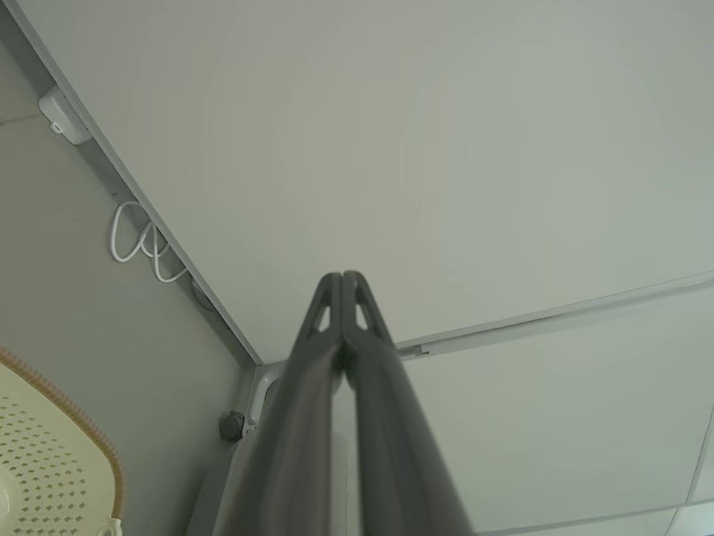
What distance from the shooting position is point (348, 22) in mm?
531

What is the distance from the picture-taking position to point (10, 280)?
1.620 ft

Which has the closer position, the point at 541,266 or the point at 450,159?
the point at 450,159

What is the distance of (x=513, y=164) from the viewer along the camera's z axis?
0.657m

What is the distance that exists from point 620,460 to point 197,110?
1.607m

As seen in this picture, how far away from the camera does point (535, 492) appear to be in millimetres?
1350

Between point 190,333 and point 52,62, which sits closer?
point 52,62

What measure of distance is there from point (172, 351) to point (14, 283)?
0.329 m

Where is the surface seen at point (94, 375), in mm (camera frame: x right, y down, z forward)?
(-432, 177, 585)

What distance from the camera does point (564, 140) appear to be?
62.9cm

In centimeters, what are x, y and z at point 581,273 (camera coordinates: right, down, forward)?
(49.4, 1.2, 79.6)

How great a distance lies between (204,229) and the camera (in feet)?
2.425

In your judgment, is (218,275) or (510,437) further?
(510,437)

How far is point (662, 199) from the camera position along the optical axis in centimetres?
68.8

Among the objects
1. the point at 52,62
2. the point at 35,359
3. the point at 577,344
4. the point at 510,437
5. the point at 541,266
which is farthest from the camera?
the point at 510,437

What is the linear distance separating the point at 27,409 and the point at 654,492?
6.226ft

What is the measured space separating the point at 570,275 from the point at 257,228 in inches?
26.94

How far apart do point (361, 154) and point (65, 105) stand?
1.739 feet

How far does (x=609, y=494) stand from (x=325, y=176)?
158.9 centimetres

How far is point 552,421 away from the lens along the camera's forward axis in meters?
1.101

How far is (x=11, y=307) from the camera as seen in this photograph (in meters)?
0.486

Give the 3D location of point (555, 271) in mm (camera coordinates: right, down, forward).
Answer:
(436, 7, 795)

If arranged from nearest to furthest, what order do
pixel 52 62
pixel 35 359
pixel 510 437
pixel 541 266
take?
pixel 35 359, pixel 52 62, pixel 541 266, pixel 510 437
